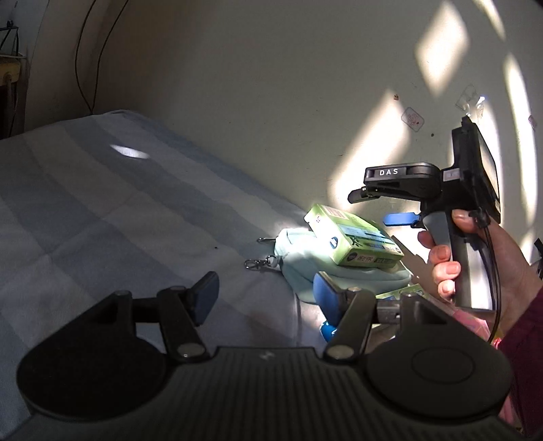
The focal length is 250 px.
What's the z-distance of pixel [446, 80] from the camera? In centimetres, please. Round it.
25 cm

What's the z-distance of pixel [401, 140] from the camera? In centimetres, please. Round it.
31 cm

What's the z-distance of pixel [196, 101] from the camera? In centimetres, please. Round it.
35 cm

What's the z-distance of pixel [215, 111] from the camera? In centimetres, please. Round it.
36 cm

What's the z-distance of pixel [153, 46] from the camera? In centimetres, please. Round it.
32 cm

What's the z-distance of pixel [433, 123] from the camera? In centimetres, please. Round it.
29 cm

